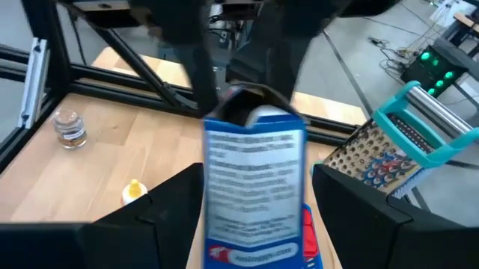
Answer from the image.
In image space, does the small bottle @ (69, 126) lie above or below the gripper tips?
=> In the photo, the small bottle @ (69, 126) is above the gripper tips.
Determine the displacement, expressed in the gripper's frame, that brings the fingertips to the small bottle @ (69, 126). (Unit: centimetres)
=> Move 27.6 centimetres left, 6.7 centimetres down and 26.1 centimetres forward.
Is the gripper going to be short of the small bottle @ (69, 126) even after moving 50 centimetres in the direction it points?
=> No
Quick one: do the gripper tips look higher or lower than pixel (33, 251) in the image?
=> In the image, the gripper tips appear higher than pixel (33, 251).
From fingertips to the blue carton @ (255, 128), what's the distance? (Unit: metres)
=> 0.034 metres away.
